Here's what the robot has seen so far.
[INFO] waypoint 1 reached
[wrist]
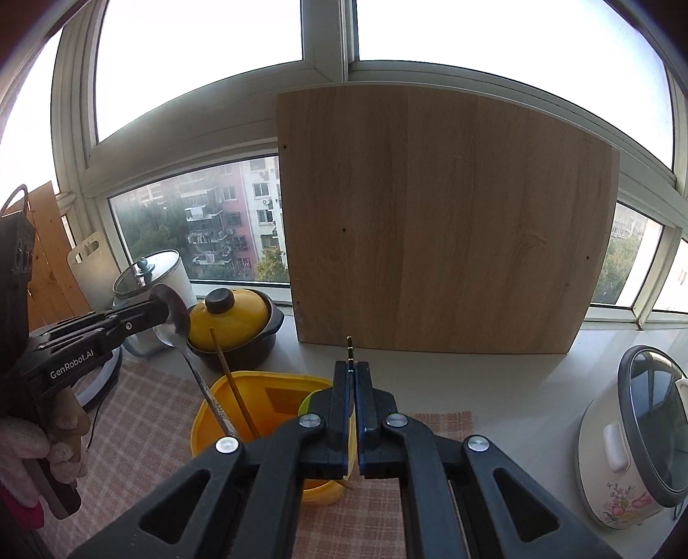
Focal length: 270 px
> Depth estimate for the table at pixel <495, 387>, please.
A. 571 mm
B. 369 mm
B.
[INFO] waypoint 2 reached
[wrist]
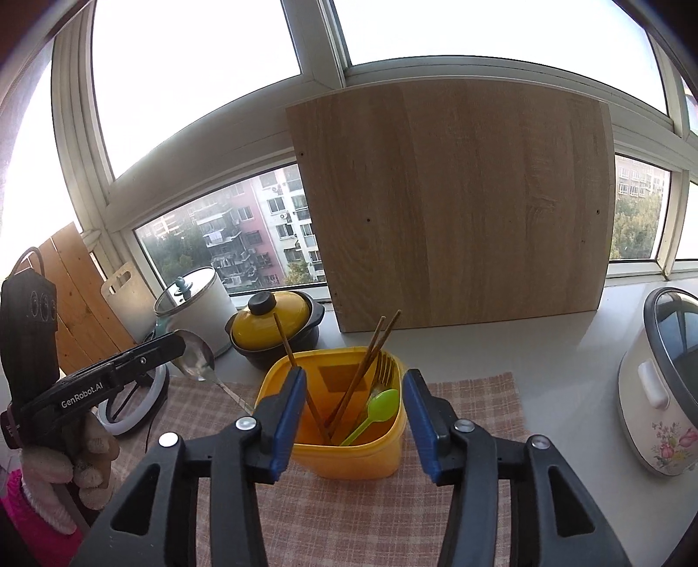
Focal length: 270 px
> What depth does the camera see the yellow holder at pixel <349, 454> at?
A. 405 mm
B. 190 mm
B.
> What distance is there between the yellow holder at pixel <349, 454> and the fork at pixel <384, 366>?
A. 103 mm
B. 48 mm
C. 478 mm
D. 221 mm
A.
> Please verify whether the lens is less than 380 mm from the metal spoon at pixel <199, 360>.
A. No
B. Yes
B.
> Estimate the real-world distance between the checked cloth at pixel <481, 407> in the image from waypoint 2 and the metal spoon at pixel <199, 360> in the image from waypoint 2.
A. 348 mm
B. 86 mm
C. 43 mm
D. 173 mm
A.
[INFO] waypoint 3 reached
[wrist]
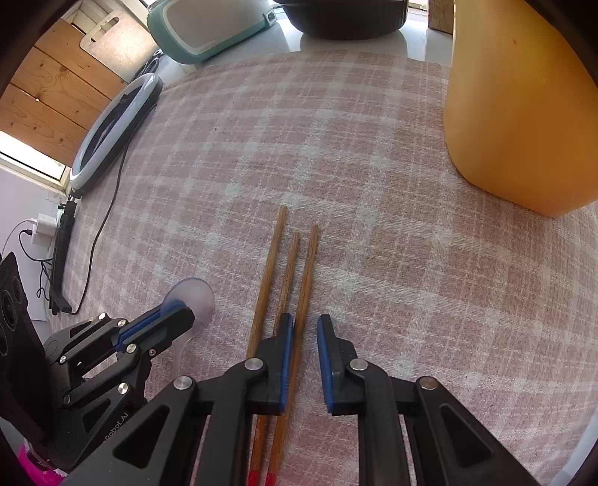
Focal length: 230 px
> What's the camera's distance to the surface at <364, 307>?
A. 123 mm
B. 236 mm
A.
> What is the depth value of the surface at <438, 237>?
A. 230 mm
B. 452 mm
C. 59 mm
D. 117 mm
D.
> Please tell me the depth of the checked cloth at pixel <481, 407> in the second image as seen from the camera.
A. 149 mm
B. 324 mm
B.
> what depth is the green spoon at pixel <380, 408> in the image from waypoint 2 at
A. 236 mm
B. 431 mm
A.
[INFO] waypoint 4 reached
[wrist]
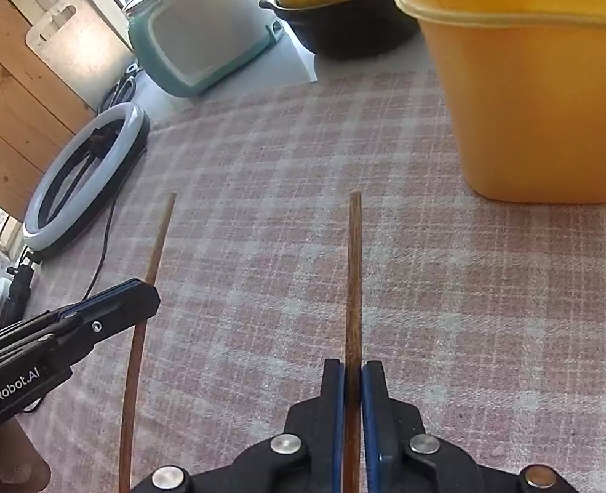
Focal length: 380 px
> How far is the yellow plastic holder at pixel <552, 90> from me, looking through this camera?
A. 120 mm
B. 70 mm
A.
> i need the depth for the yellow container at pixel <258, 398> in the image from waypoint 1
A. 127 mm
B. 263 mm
B.
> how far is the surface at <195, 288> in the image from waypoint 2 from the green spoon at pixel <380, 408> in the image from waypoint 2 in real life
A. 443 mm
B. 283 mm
A.
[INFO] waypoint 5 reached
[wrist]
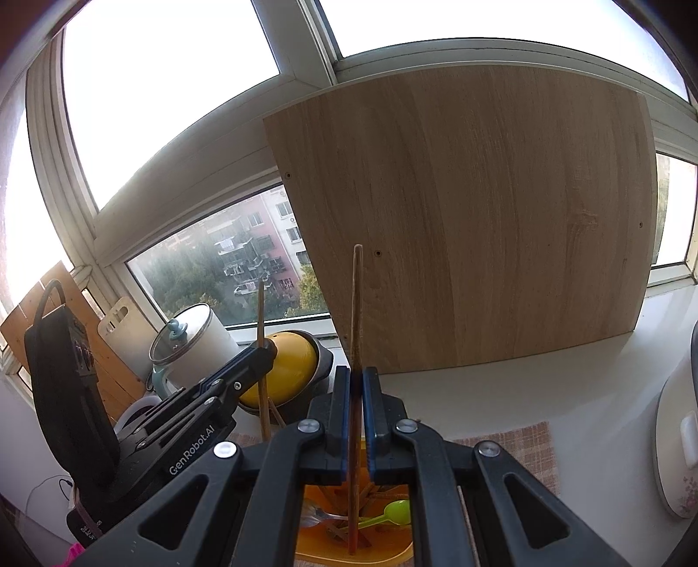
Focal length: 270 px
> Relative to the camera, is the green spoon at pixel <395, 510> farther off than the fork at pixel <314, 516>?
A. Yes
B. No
B.
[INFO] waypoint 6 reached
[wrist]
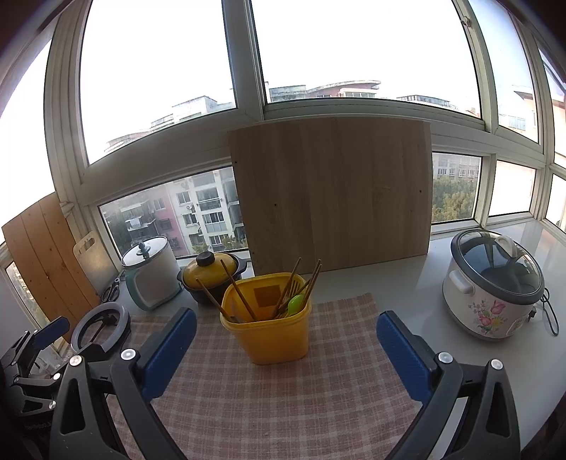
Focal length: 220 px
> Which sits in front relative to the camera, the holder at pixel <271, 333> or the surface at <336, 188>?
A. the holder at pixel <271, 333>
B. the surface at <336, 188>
A.
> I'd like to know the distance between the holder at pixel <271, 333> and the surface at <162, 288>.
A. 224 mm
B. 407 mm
B.
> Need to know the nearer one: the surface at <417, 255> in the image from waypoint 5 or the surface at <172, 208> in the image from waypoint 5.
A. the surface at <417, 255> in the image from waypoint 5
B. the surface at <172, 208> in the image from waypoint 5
A.
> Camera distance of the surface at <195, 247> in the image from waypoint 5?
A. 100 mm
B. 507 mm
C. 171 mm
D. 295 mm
B.
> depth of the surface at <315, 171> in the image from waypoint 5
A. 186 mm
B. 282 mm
B.
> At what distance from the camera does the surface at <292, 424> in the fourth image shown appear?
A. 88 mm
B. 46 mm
A.
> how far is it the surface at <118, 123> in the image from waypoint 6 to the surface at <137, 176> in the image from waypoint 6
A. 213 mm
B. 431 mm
A.
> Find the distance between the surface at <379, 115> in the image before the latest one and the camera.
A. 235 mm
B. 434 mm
A.
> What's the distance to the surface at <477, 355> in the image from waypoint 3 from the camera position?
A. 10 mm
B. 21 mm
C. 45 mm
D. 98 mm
D.
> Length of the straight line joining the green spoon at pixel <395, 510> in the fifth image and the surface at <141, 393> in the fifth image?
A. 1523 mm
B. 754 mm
B.
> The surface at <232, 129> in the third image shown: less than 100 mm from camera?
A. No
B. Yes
A.
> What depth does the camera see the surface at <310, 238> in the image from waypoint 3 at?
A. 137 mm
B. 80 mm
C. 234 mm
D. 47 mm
A.
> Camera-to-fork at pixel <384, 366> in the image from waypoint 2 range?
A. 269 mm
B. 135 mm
A.
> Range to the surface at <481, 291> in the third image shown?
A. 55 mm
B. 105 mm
B.
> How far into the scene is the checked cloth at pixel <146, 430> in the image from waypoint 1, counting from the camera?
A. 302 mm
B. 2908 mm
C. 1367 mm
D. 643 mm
A.
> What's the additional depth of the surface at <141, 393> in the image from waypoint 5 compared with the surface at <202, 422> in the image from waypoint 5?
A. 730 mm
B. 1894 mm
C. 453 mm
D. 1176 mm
C.
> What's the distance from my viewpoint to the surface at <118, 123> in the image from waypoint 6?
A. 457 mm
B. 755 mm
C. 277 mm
A.
